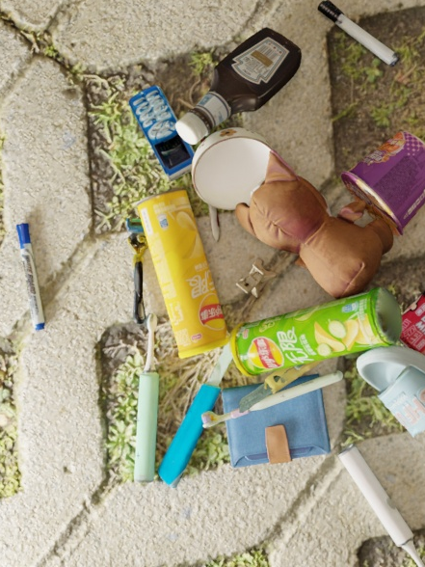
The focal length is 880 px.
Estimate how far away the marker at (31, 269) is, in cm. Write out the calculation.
Edge pixels: (21, 222), (40, 330)
True size across the view: about 14.7 cm
Size in pixels = sqrt((40 - 21)^2 + (330 - 222)^2) = 110 px
Distance = focal length * true size / size in pixels = 880 * 14.7 / 110 = 117.6 cm
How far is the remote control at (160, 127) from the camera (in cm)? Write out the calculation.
Edge pixels: (142, 90), (183, 173)
True size across the view: about 12.6 cm
Size in pixels = sqrt((183 - 142)^2 + (173 - 90)^2) = 93 px
Distance = focal length * true size / size in pixels = 880 * 12.6 / 93 = 119.2 cm
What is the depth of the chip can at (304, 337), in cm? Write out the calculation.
Edge pixels: (231, 355), (401, 312)
True size across the view: about 21.8 cm
Size in pixels = sqrt((401 - 231)^2 + (355 - 312)^2) = 175 px
Distance = focal length * true size / size in pixels = 880 * 21.8 / 175 = 109.6 cm
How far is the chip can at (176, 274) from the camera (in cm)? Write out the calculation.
Edge pixels: (160, 194), (206, 352)
True size across the view: about 21.5 cm
Size in pixels = sqrt((206 - 160)^2 + (352 - 194)^2) = 165 px
Distance = focal length * true size / size in pixels = 880 * 21.5 / 165 = 114.7 cm
